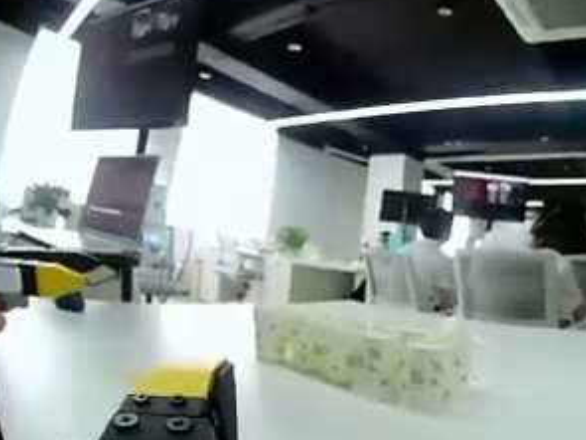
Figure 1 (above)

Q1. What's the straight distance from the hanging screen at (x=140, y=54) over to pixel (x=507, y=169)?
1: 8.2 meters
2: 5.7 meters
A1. 2

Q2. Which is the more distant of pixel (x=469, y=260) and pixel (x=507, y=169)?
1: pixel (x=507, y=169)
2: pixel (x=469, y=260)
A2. 1

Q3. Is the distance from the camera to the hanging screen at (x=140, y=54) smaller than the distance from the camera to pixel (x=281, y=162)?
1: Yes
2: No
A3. 1

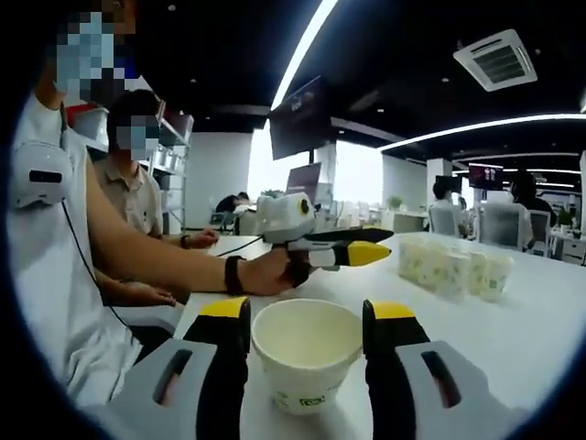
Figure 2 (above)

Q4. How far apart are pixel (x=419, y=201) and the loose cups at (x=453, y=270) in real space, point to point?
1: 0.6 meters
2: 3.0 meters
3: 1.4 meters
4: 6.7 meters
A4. 4

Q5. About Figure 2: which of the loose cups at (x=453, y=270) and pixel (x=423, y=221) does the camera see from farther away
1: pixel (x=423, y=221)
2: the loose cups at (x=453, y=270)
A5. 1

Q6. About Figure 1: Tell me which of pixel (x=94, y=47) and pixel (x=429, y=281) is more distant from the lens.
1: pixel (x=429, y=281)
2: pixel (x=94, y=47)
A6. 1

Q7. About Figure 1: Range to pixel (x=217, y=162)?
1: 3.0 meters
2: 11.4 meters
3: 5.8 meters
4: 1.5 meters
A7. 3

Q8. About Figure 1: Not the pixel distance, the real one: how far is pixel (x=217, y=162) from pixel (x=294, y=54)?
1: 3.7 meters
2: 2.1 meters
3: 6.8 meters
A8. 2

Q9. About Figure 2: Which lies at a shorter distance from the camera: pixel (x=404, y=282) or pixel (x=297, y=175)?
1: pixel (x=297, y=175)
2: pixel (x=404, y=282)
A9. 2

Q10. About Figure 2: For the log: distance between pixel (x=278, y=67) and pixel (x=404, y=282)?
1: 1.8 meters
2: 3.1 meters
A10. 2

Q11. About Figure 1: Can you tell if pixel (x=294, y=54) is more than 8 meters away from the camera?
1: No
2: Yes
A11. 1

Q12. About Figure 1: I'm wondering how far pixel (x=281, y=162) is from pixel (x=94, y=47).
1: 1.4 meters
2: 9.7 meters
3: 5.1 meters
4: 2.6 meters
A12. 3

